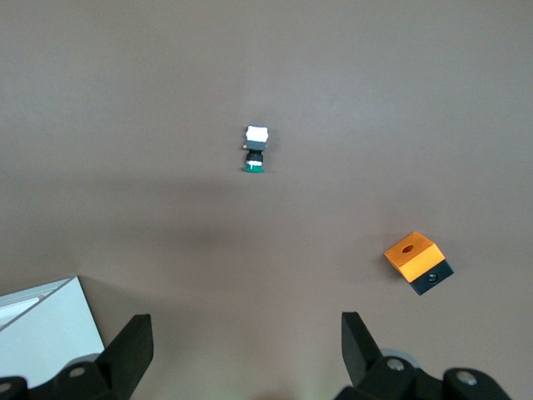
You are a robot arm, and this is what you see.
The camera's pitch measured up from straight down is 11°.
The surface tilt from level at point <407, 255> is 89°.
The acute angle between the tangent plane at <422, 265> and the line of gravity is 89°.
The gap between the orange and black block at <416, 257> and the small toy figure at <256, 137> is 10.5 inches.
